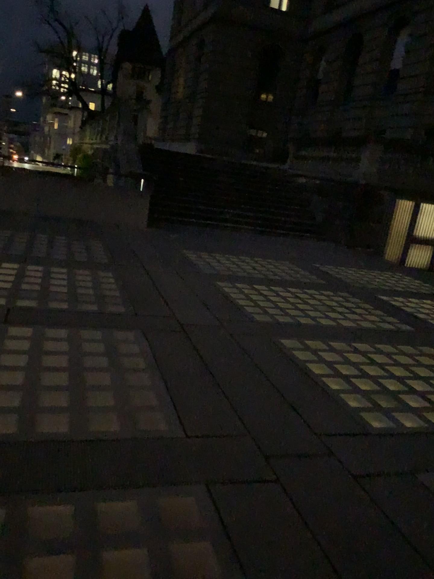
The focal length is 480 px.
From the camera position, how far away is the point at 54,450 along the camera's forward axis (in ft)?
7.68

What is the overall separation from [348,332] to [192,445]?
2847mm

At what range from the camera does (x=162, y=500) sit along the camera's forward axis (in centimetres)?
212

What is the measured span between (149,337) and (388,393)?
1.95m

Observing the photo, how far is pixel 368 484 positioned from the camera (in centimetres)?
251

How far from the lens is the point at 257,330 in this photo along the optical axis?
4594 mm

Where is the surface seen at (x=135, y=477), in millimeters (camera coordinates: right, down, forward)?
(-379, 913, 2252)

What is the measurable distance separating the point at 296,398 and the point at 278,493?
1095 mm

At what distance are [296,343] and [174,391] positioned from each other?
63.8 inches

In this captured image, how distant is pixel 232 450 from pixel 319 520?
59cm

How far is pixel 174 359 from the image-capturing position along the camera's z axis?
3.64 meters

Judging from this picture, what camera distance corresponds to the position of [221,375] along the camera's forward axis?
138 inches

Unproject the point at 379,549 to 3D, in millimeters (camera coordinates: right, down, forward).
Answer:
(708, 1152, 2070)

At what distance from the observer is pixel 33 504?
198 cm

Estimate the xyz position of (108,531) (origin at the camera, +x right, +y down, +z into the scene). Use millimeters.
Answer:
(-427, 985, 1899)

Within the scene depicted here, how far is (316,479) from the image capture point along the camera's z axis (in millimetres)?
2473

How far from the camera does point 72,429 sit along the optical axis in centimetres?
257
